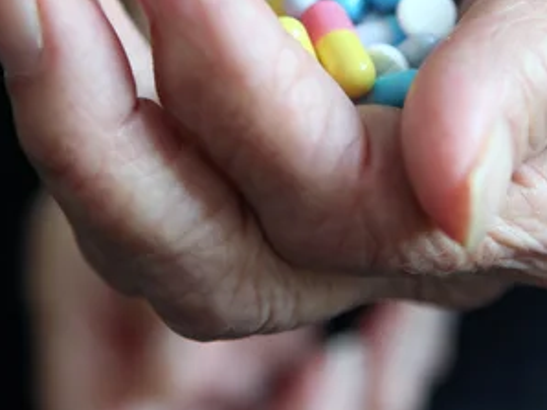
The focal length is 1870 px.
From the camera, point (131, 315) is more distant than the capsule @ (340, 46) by 12.0 cm.
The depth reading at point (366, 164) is 27.9 cm.
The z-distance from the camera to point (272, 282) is 29.9 cm.
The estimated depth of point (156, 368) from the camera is 41.6 cm.
